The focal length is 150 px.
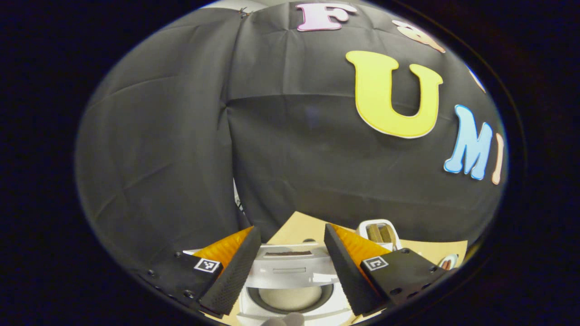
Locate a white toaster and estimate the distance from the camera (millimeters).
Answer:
[379, 232], 337 millimeters

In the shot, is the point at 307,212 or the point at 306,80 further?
the point at 307,212

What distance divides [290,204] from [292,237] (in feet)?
0.659

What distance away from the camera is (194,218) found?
1.947 ft

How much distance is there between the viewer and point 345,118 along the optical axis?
0.436m

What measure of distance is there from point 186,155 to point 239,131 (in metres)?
0.282

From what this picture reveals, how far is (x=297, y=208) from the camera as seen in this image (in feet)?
2.302

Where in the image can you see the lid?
(290,267)

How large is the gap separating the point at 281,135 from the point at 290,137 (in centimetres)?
4.0

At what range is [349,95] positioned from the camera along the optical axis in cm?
39.3

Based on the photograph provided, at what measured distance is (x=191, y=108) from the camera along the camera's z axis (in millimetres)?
464

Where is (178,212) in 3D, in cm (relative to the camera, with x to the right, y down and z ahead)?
(-54.7, 26.2, 51.5)

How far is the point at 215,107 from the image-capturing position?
1.816 feet

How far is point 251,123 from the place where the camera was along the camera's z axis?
1.942 feet

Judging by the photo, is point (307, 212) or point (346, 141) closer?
point (346, 141)

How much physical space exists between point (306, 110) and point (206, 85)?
469 millimetres

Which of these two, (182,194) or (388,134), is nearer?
(388,134)

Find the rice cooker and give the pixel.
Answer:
(290, 296)

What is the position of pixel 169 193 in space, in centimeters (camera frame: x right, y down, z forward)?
(-54.1, 14.4, 47.0)

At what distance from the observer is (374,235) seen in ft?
1.045
